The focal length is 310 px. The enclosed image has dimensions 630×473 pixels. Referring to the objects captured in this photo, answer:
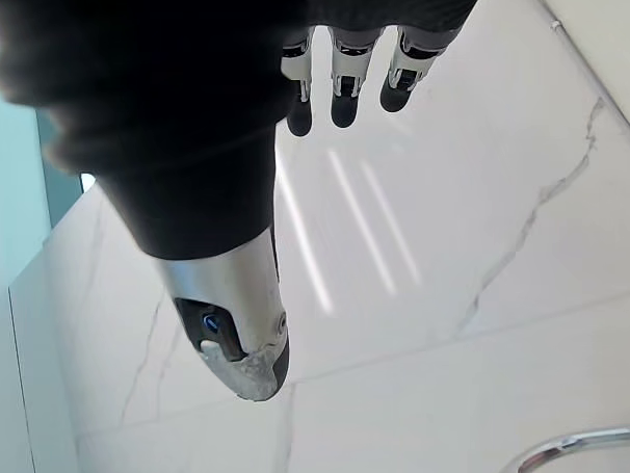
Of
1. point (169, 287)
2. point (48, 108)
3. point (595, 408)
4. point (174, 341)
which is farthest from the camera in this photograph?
point (174, 341)

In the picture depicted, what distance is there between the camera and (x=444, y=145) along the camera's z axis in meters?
0.530

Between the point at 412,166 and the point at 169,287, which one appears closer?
the point at 169,287

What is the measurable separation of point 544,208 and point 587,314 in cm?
14.8

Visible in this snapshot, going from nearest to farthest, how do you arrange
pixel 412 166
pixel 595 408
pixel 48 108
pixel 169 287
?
pixel 48 108 < pixel 169 287 < pixel 595 408 < pixel 412 166

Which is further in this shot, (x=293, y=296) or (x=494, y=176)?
(x=293, y=296)

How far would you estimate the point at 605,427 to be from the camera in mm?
389

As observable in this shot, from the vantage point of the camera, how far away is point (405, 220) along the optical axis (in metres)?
0.554

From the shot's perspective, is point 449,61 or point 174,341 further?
point 174,341

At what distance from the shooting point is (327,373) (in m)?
0.609

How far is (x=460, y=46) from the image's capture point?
531mm

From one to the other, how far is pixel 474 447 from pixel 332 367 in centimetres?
25.6

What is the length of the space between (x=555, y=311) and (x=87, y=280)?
1.410m

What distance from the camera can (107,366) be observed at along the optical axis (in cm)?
107.5

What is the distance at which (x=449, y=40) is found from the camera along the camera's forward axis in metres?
0.109

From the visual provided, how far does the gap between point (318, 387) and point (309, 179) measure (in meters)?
0.426

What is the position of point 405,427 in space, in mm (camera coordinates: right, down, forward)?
(151, 318, 516)

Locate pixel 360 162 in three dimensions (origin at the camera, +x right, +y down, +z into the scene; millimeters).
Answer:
(87, -142, 615)

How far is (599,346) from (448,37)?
47.9cm

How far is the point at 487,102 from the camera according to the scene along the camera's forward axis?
500 mm

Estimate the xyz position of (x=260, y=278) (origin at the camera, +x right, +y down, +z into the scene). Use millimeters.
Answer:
(-12, 9, 68)

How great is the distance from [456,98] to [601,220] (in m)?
0.272

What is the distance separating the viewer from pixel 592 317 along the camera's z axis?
1.336ft
